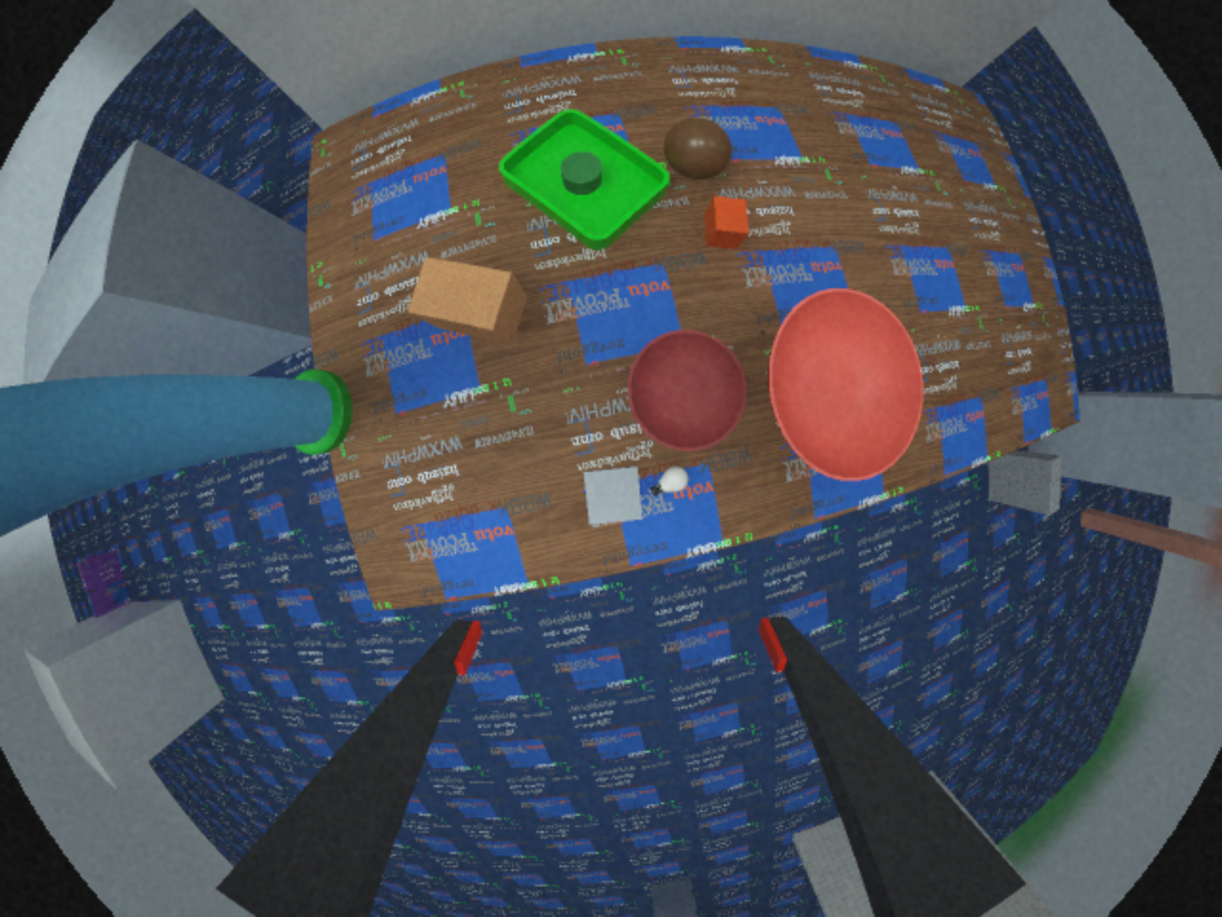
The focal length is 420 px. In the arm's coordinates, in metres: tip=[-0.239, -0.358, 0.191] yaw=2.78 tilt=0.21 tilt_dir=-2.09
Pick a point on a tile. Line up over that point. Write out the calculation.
Tile: at (613, 495)
Going straight down, the gripper lands at: (609, 482)
Error right in the picture: about 0.005 m
Error up in the picture: about -0.012 m
Picture right, in the arm's axes = (cos(yaw), sin(yaw)) = (cos(2.78), sin(2.78)) = (-0.935, 0.354)
Picture up, in the arm's axes = (-sin(yaw), cos(yaw)) = (-0.354, -0.935)
Move = error right * picture right + error up * picture up = 0.005 * (-0.935, 0.354) + (-0.012) * (-0.354, -0.935) = (0.000, 0.013) m
Target = tip + move = (-0.239, -0.358) + (0.000, 0.013) = (-0.239, -0.345) m
Length of the move = sqrt(0.000^2 + 0.013^2) = 0.013 m
Lined up before moving (within 0.02 m)? 0.013 < 0.02, so yes
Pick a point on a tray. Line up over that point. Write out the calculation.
Tray: at (592, 207)
Going straight down, the gripper lands at: (609, 482)
Error right in the picture: about -0.011 m
Error up in the picture: about 0.269 m
Picture right, in the arm's axes = (cos(yaw), sin(yaw)) = (cos(2.78), sin(2.78)) = (-0.935, 0.354)
Picture up, in the arm's axes = (-sin(yaw), cos(yaw)) = (-0.354, -0.935)
Move = error right * picture right + error up * picture up = -0.011 * (-0.935, 0.354) + 0.269 * (-0.354, -0.935) = (-0.085, -0.255) m
Target = tip + move = (-0.239, -0.358) + (-0.085, -0.255) = (-0.324, -0.613) m
Length of the move = sqrt((-0.085)^2 + (-0.255)^2) = 0.269 m
Lined up before moving (within 0.02 m)? 0.269 >= 0.02, so no
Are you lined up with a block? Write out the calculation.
Block: at (726, 222)
Going straight down, the gripper lands at: (609, 482)
Error right in the picture: about 0.109 m
Error up in the picture: about 0.237 m
Picture right, in the arm's axes = (cos(yaw), sin(yaw)) = (cos(2.78), sin(2.78)) = (-0.935, 0.354)
Picture up, in the arm's axes = (-sin(yaw), cos(yaw)) = (-0.354, -0.935)
Move = error right * picture right + error up * picture up = 0.109 * (-0.935, 0.354) + 0.237 * (-0.354, -0.935) = (-0.186, -0.183) m
Target = tip + move = (-0.239, -0.358) + (-0.186, -0.183) = (-0.425, -0.541) m
Length of the move = sqrt((-0.186)^2 + (-0.183)^2) = 0.261 m
Lined up (within 0.02 m)? 0.261 >= 0.02, so no
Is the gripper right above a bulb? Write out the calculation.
Bulb: at (671, 482)
Going straight down, the gripper lands at: (609, 482)
Error right in the picture: about 0.055 m
Error up in the picture: about 0.002 m
Picture right, in the arm's axes = (cos(yaw), sin(yaw)) = (cos(2.78), sin(2.78)) = (-0.935, 0.354)
Picture up, in the arm's axes = (-sin(yaw), cos(yaw)) = (-0.354, -0.935)
Move = error right * picture right + error up * picture up = 0.055 * (-0.935, 0.354) + 0.002 * (-0.354, -0.935) = (-0.052, 0.018) m
Target = tip + move = (-0.239, -0.358) + (-0.052, 0.018) = (-0.291, -0.340) m
Length of the move = sqrt((-0.052)^2 + 0.018^2) = 0.055 m
Lined up (within 0.02 m)? 0.055 >= 0.02, so no
